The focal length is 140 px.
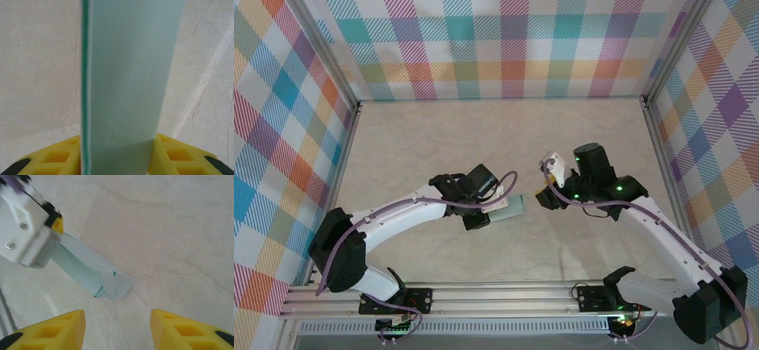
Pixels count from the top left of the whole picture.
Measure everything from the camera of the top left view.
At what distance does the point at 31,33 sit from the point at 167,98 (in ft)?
0.620

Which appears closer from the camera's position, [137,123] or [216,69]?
[137,123]

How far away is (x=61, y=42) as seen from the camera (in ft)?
0.585

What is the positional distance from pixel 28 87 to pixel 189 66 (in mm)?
209

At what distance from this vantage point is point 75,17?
170 millimetres

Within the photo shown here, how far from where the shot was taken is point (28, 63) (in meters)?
0.191

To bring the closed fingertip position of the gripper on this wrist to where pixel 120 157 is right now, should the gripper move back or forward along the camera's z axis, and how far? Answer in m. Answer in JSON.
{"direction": "back", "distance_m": 0.017}

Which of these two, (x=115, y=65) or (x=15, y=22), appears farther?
(x=15, y=22)

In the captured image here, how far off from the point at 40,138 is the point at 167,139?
19.6cm

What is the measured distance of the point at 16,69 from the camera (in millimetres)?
196

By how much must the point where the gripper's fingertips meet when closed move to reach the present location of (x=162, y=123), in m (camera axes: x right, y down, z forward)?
(0.057, 0.008, 0.082)

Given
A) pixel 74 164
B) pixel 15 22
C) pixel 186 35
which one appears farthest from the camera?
pixel 15 22

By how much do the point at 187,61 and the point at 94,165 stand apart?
14.1cm

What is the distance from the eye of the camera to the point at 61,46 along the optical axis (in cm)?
17.9

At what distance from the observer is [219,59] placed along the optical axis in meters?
0.152

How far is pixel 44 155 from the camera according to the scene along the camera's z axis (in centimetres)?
6.6

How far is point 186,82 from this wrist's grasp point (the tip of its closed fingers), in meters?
0.113

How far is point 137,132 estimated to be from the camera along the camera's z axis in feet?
0.243

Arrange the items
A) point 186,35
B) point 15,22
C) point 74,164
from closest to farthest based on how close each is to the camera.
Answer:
point 74,164 < point 186,35 < point 15,22

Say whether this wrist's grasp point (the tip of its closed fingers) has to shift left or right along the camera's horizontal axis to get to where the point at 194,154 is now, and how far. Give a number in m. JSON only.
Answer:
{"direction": "right", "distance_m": 0.035}

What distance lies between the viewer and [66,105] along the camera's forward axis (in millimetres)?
193

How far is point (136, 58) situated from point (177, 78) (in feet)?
0.380

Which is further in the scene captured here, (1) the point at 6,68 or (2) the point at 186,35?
(1) the point at 6,68

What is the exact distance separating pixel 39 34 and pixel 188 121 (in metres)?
0.212

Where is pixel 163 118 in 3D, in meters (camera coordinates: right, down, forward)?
(0.059, 0.037, 0.173)

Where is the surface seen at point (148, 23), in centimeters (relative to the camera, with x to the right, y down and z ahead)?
(1.4, -2.8, 6.1)

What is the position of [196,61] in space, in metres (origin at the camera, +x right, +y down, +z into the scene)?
(0.090, -0.030, 0.156)
